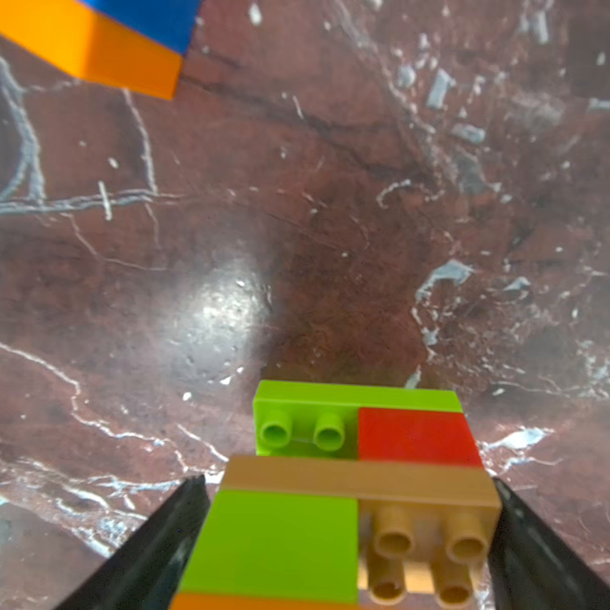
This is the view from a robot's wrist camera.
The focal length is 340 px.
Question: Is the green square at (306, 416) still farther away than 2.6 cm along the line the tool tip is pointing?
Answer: nope

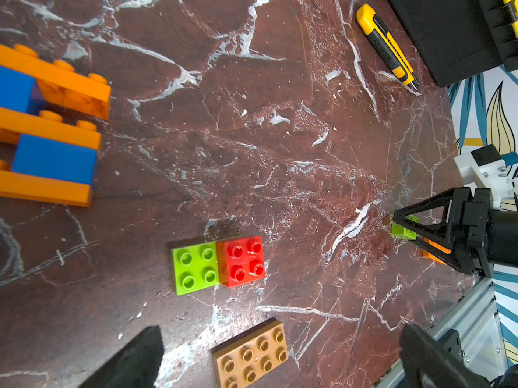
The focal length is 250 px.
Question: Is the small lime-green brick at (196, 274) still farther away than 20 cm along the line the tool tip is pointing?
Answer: nope

